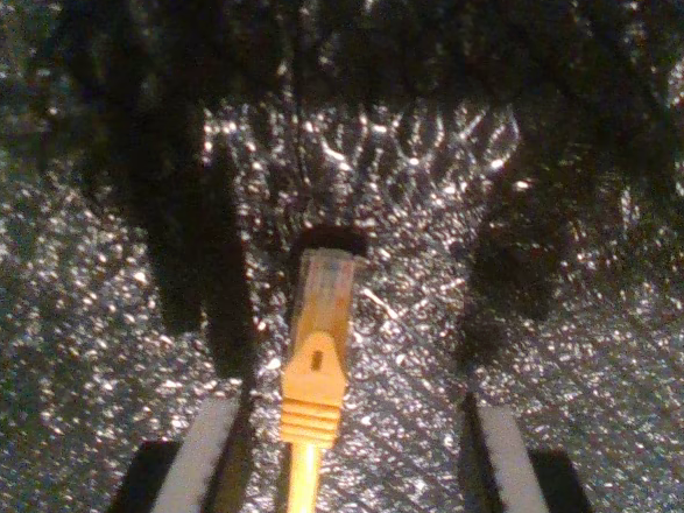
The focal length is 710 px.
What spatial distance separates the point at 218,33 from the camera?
0.104 metres

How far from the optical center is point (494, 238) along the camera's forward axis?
0.427ft

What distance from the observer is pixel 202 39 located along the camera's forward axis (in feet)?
0.343

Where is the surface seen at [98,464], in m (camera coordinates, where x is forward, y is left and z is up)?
(0.165, 0.056, -0.048)

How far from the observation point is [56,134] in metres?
0.113

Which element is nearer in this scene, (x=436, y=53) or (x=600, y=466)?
(x=436, y=53)

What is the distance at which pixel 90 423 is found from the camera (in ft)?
0.514

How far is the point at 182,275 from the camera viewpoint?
13.3 centimetres

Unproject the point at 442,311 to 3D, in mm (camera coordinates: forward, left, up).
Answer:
(142, -20, -11)

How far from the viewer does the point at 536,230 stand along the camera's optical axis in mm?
129

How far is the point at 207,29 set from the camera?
104 mm

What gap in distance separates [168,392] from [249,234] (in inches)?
1.78

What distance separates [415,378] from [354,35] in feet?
0.254

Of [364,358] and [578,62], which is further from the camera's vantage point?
[364,358]

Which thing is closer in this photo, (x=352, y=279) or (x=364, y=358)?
(x=352, y=279)

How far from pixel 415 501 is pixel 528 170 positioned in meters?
0.098

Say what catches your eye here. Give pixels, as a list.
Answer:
- cable (314,367)

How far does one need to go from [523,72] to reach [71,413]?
11.5 centimetres
